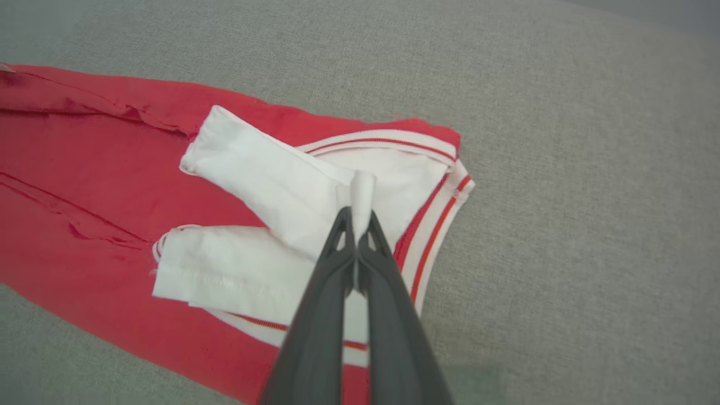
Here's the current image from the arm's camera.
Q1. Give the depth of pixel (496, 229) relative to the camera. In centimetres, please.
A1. 17

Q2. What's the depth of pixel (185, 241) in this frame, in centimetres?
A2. 14

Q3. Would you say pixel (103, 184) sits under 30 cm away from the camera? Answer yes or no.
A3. yes

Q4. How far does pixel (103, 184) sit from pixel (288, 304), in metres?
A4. 0.17

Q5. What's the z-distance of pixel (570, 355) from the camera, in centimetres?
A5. 15

